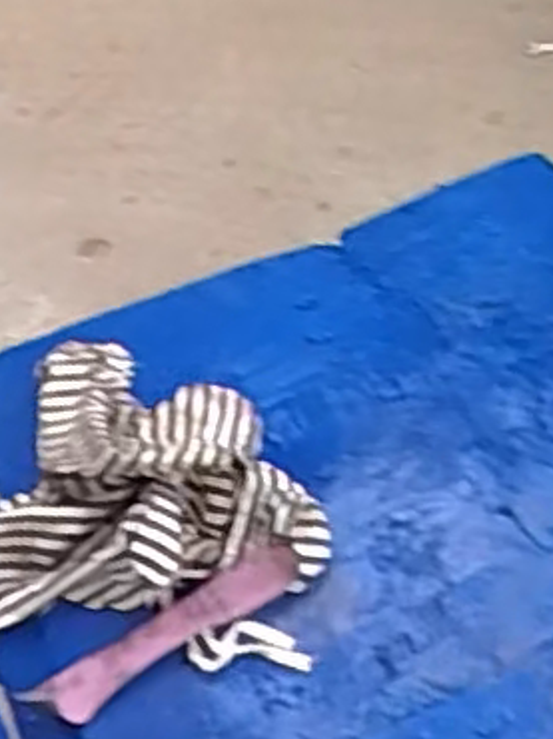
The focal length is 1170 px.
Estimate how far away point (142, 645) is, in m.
0.96
